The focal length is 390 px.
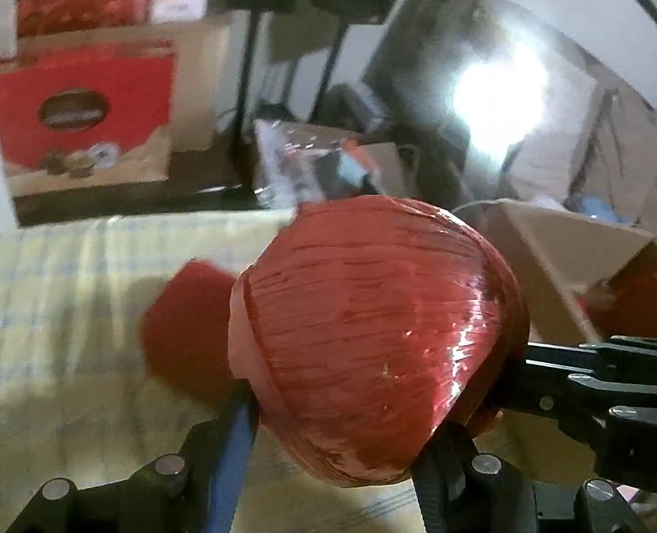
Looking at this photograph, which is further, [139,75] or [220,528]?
[139,75]

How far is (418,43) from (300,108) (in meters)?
0.40

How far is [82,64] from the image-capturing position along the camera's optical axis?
0.43 metres

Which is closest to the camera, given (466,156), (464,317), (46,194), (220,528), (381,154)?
(220,528)

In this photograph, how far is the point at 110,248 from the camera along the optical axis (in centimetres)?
31.3

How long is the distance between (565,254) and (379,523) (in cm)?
35.7

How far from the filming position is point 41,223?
20.99 inches

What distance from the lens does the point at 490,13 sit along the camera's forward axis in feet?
2.64

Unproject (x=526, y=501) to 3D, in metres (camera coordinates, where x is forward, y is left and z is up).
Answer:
(0.062, -0.040, -0.046)

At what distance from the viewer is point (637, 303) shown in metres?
0.39

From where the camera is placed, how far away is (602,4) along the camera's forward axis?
0.97 meters

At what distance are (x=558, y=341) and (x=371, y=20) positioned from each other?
0.86 metres

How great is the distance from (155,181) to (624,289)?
0.80 metres

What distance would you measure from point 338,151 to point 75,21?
0.56 m

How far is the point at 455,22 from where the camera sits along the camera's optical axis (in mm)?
860

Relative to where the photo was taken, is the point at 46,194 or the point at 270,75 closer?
the point at 46,194

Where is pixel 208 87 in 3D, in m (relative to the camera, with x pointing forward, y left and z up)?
(0.645, 0.215, 0.326)

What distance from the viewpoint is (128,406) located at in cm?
23.3

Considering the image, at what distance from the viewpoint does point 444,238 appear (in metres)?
0.12

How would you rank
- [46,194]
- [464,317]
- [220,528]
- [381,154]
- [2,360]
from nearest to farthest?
[220,528] < [464,317] < [2,360] < [46,194] < [381,154]

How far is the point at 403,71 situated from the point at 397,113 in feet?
0.51

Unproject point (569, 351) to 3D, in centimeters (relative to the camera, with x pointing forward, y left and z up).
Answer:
(13.5, -9.7, -3.3)

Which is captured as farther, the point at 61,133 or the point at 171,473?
the point at 61,133
